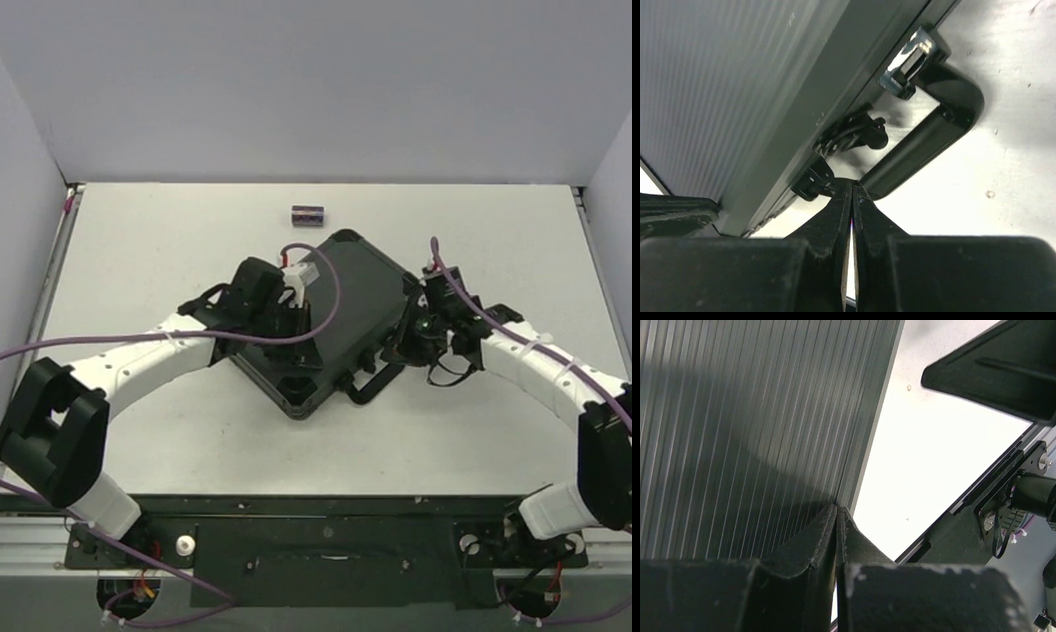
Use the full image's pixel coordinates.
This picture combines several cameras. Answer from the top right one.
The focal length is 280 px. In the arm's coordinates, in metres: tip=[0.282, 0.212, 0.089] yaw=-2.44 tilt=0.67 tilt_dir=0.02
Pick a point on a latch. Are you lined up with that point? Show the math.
Latch: pixel (853, 133)
Spot straight below the gripper: (897, 149)
Gap right in the image ≈ -0.019 m
Gap up in the image ≈ 0.016 m
Image right, in the arm's axes = (cos(yaw), sin(yaw)) = (cos(-2.44), sin(-2.44)) = (-0.764, -0.645)
Image up, in the arm's axes = (-sin(yaw), cos(yaw)) = (0.645, -0.764)
Move = gap right * image right + gap up * image up = -0.019 * (-0.764, -0.645) + 0.016 * (0.645, -0.764) = (0.025, 0.000) m
Target = tip + move = (0.282, 0.212) + (0.025, 0.000) = (0.307, 0.212) m
Length of the move = sqrt(0.025^2 + 0.000^2) = 0.025 m
Lined up (within 0.02 m)? 0.025 >= 0.02, so no
